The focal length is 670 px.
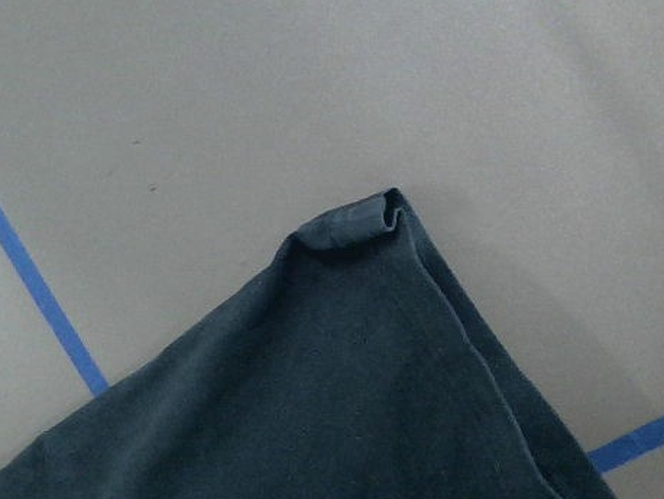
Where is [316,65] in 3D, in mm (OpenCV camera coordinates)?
(-6, -72, 266)

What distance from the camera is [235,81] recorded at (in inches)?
10.79

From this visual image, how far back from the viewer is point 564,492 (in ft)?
0.79

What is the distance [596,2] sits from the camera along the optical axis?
9.51 inches

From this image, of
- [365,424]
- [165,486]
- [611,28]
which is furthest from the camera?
[165,486]

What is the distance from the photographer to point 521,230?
25.1cm

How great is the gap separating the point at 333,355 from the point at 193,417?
0.07 metres

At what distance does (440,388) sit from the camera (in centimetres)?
25.4

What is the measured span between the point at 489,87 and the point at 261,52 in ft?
0.30

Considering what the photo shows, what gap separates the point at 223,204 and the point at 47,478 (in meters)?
0.15

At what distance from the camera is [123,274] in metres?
0.29

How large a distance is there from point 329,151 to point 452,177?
4.9 centimetres

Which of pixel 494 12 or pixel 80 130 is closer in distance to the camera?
pixel 494 12

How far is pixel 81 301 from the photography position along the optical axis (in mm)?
297

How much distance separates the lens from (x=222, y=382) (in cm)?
27.7

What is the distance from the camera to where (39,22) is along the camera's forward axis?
11.53 inches

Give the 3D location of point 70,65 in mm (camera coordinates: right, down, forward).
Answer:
(-113, -79, 291)

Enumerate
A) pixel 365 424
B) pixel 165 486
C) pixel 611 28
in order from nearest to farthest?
1. pixel 611 28
2. pixel 365 424
3. pixel 165 486

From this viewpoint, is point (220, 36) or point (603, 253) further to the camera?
point (220, 36)

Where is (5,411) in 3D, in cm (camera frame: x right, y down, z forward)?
(-15.4, 7.6, 30.8)

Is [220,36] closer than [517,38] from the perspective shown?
No

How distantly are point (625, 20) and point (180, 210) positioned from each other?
18.4cm

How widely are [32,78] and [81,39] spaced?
1.15 inches
